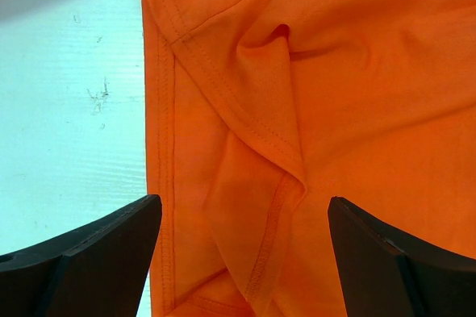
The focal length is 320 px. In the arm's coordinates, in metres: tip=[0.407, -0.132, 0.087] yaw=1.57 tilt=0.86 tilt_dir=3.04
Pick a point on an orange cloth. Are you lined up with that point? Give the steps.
Orange cloth: pixel (303, 85)
Spot straight below the gripper: (236, 191)
Offset right in the image ≈ 0.046 m
Offset up in the image ≈ 0.070 m
Image right, in the arm's axes = (cos(yaw), sin(yaw)) = (cos(1.57), sin(1.57)) = (0.001, 1.000)
Image up, in the arm's axes = (-sin(yaw), cos(yaw)) = (-1.000, 0.001)
Move = offset right × image right + offset up × image up = 0.046 × (0.001, 1.000) + 0.070 × (-1.000, 0.001) = (-0.070, 0.046) m
Target = tip + move = (0.407, -0.132) + (-0.070, 0.046) = (0.337, -0.086) m
Length of the move = √((-0.070)² + 0.046²) = 0.084 m
Lined up (within 0.02 m)? 0.084 ≥ 0.02, so no
